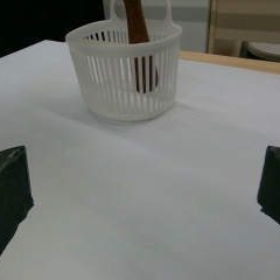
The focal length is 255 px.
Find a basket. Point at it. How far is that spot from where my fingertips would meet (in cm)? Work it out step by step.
Where the fingertips would meet: pixel (140, 154), depth: about 11.2 cm
Basket: pixel (125, 82), depth: about 27.2 cm
Ahead = object depth - fingertip depth = 27.2 - 11.2 = 16.0 cm
Right of the fingertips: about -0.4 cm
Down from the fingertips: about -6.8 cm
Total distance = sqrt(ahead^2 + right^2 + down^2) = sqrt(16.0^2 + (-0.4)^2 + (-6.8)^2) = 17.4 cm
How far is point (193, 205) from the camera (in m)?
0.20
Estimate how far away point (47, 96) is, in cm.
39.8
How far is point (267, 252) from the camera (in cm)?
16.8
